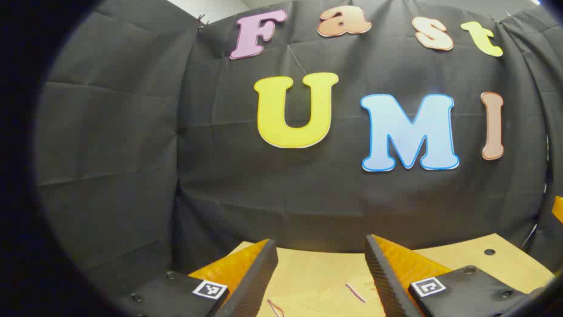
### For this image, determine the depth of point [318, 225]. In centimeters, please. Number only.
72.0

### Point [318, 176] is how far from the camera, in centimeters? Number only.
72.9

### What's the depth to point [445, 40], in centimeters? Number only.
50.7

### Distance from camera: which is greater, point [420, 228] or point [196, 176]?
point [196, 176]

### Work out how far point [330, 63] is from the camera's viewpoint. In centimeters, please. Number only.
76.1

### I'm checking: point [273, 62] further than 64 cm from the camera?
Yes

